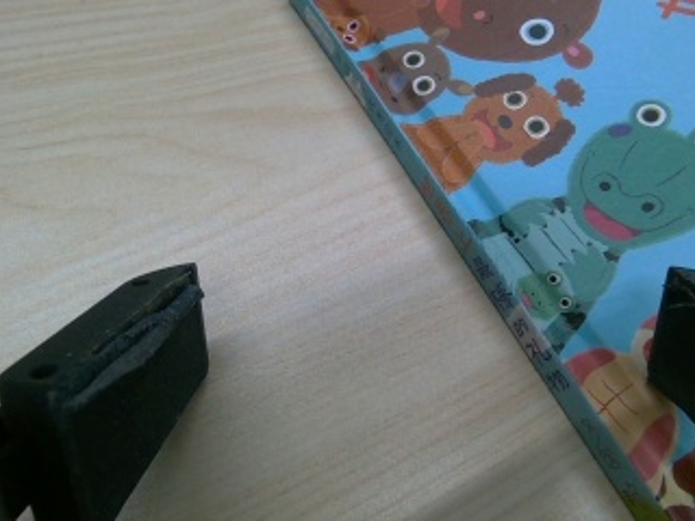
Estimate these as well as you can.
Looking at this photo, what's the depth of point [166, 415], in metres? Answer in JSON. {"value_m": 0.079}
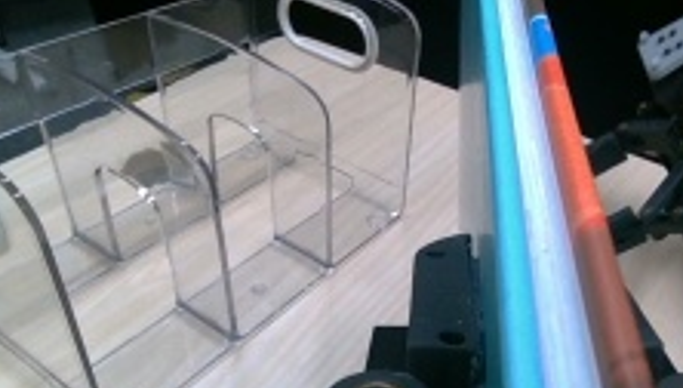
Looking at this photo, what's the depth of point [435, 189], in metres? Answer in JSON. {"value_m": 0.498}
